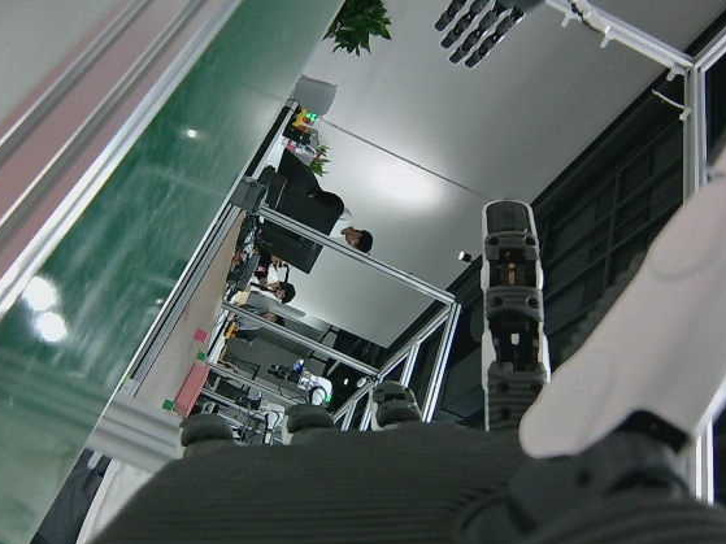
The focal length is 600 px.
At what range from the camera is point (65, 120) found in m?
0.244

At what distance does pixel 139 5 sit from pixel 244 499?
27.1 centimetres

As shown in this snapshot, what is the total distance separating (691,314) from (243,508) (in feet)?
0.202

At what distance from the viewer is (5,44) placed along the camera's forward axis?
0.479 m

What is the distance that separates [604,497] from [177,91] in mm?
285

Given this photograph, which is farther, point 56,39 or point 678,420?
point 56,39

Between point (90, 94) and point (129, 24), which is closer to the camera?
point (90, 94)

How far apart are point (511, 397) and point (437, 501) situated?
0.343 feet

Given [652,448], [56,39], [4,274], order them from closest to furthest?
[652,448], [4,274], [56,39]

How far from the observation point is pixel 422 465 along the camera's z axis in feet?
0.291

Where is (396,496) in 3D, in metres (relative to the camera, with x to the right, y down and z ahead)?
(0.005, 0.031, 0.082)

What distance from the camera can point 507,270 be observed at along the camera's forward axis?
0.668 feet

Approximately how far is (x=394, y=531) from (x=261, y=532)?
17 mm

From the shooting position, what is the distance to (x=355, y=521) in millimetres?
77

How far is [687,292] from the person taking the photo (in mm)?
73

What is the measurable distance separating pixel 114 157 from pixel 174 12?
82 millimetres

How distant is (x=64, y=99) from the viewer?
0.817 feet

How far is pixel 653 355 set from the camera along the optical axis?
7.2 cm

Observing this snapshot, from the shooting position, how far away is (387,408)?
19.7cm

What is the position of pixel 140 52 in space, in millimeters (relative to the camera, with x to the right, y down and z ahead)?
(-100, -98, 269)

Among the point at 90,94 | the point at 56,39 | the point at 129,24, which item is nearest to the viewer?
the point at 90,94

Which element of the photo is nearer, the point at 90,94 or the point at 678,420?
the point at 678,420

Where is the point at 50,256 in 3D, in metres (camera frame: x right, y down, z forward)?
(-0.128, -0.006, 0.245)
